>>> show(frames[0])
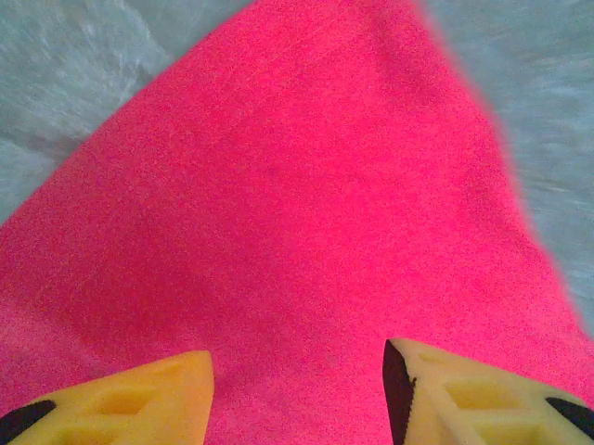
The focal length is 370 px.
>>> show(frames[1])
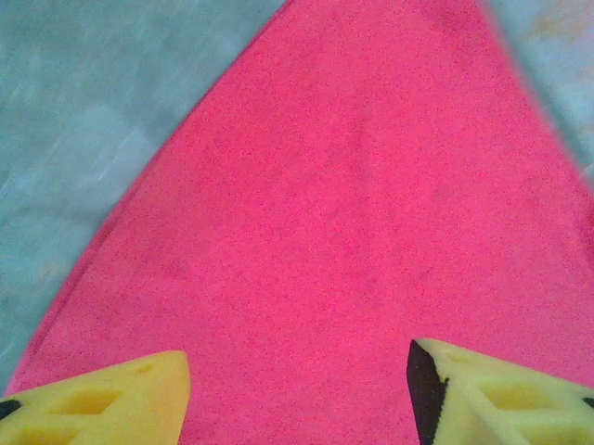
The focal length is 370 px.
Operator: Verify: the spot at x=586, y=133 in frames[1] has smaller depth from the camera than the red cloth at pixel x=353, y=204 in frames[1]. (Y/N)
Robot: N.
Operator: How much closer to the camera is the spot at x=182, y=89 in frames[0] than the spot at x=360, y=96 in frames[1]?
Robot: 193 millimeters.
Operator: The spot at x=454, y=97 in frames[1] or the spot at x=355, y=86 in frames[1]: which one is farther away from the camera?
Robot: The spot at x=454, y=97 in frames[1].
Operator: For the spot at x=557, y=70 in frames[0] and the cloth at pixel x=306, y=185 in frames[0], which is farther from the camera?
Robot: The spot at x=557, y=70 in frames[0].
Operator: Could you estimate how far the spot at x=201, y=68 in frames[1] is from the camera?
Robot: 240 millimeters.
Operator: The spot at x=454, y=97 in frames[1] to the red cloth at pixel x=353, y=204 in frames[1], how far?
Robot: 153 millimeters.
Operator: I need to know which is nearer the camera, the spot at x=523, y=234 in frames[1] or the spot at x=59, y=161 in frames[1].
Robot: The spot at x=59, y=161 in frames[1].
